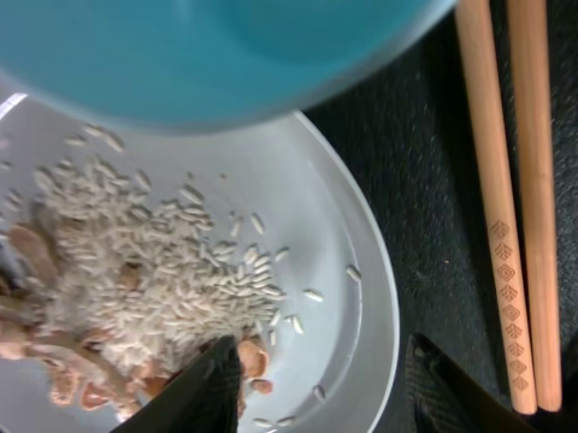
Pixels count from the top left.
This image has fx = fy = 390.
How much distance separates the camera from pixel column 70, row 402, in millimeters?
The camera is 188mm from pixel column 70, row 402.

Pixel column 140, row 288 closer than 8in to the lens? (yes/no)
yes

